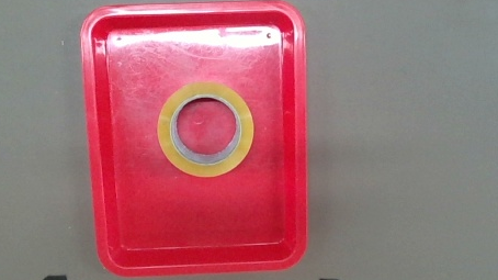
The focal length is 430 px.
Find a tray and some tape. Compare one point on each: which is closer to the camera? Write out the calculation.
Tray: pixel (135, 221), depth ~ 55.8 cm
Tape: pixel (206, 169), depth ~ 50.2 cm
Compare the depths: 50.2 < 55.8
Closer: tape
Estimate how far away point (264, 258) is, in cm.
54.7
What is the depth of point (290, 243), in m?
0.56
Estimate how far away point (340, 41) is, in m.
0.54
